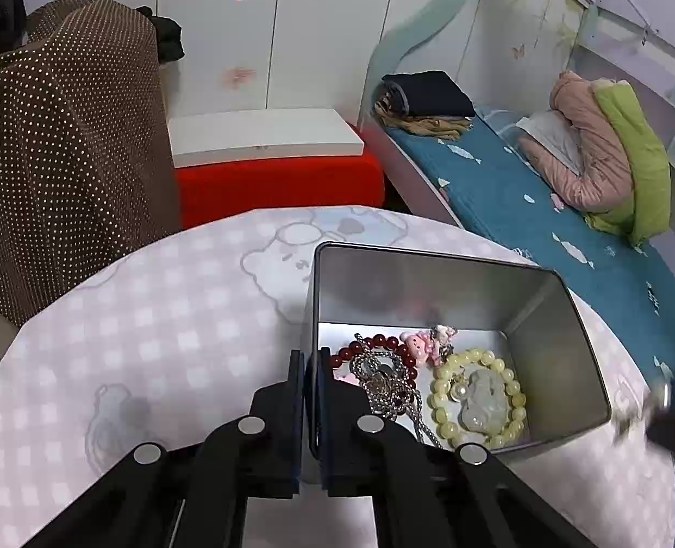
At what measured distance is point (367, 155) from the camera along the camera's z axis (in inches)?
41.37

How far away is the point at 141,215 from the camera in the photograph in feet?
1.822

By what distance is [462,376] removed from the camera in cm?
18.3

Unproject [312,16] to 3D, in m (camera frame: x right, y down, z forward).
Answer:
(-0.064, -0.875, 0.883)

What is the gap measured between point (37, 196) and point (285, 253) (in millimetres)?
410

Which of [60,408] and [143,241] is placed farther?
[143,241]

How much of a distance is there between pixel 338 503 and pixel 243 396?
2.91 inches

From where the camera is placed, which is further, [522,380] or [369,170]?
[369,170]

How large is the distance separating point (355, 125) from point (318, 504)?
4.446ft

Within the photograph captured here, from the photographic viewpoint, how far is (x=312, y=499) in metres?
0.132

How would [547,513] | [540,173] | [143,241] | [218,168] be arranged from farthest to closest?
[540,173], [218,168], [143,241], [547,513]

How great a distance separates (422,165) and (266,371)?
2.999 ft

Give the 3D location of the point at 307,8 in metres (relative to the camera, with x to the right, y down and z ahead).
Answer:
(-0.079, -0.892, 0.857)

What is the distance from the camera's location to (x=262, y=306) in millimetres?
198

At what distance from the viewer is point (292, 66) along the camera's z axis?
1.015m

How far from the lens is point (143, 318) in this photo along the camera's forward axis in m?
0.176

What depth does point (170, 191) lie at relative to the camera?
0.775m

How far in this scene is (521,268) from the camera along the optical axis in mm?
173

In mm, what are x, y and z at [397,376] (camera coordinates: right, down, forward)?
(34, 57, 178)

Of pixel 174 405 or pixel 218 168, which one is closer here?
pixel 174 405

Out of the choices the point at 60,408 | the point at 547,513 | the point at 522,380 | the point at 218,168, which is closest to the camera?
the point at 547,513

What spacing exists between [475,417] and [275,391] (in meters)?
0.129

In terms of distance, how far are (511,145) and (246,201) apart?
108.3 cm
